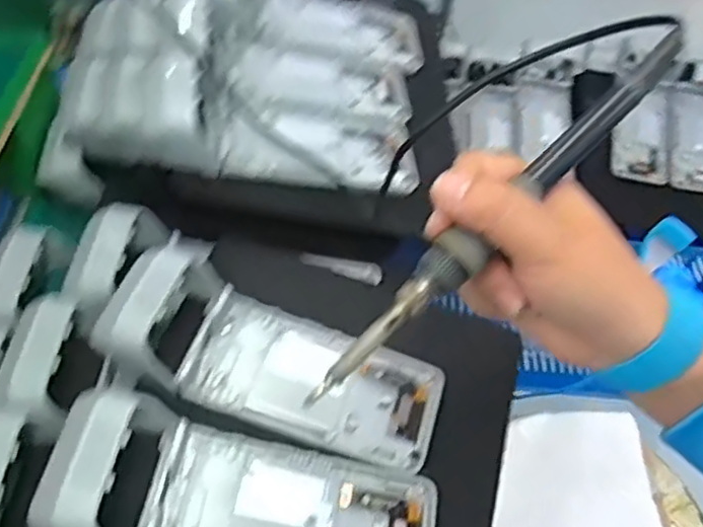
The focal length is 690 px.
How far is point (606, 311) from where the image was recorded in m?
0.276

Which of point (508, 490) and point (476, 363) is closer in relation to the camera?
point (476, 363)

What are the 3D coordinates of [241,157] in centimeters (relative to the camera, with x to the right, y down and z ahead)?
(-8.7, -8.4, 54.6)

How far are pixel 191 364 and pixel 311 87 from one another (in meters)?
0.297

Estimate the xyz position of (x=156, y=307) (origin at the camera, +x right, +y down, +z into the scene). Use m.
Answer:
(-0.122, 0.028, 0.433)

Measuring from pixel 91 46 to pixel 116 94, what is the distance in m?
0.110

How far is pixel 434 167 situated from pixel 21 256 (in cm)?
34.5

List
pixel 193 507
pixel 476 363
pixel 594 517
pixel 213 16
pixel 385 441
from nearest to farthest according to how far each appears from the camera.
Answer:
pixel 193 507, pixel 385 441, pixel 476 363, pixel 213 16, pixel 594 517

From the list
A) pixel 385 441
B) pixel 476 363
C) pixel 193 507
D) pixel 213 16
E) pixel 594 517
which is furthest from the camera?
pixel 594 517

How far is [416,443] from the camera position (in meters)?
0.449

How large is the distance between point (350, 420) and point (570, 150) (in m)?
0.244

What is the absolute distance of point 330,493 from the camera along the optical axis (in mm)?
424

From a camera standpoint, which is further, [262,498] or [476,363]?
[476,363]

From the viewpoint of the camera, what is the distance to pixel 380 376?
47.6 cm

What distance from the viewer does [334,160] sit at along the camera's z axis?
0.571m

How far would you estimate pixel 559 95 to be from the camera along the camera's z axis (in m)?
1.075

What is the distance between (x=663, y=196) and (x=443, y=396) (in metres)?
0.703

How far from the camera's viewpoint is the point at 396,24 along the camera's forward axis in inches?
28.33

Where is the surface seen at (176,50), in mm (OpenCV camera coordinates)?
(-135, -164, 531)

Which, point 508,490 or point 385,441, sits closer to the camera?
point 385,441

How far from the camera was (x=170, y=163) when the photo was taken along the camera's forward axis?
0.514 m

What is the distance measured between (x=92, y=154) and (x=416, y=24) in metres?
0.355

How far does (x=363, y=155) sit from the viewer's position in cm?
58.4
